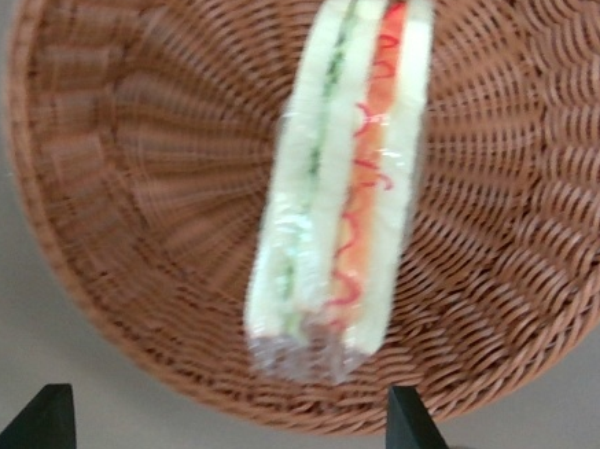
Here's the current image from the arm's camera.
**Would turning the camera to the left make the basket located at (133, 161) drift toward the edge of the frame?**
no

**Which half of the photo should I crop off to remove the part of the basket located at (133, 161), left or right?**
left

